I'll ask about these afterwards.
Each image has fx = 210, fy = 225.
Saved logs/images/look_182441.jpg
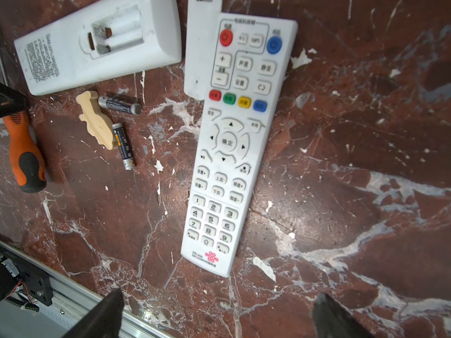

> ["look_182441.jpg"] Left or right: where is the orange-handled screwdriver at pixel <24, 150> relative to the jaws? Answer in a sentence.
Measured against the claw, the orange-handled screwdriver at pixel <24, 150> lies left.
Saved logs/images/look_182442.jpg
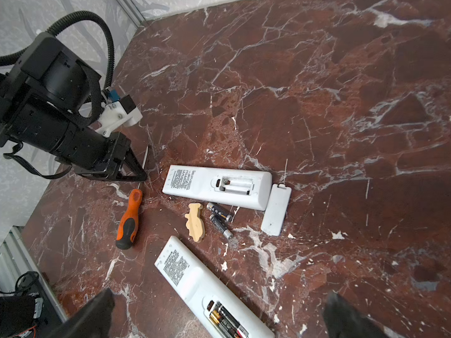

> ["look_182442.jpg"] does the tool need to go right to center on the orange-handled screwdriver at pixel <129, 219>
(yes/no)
No.
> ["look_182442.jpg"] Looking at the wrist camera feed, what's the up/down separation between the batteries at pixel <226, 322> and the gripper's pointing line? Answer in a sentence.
The TCP, moving up or down in the tool frame to center on the batteries at pixel <226, 322>, needs to go 15.7 cm down.
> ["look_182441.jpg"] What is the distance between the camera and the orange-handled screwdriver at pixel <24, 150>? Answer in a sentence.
The orange-handled screwdriver at pixel <24, 150> has a depth from the camera of 25.5 cm.
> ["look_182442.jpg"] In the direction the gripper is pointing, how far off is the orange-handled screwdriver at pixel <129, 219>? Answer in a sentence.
The approach depth from the fingertips to the orange-handled screwdriver at pixel <129, 219> is about 24.3 cm.
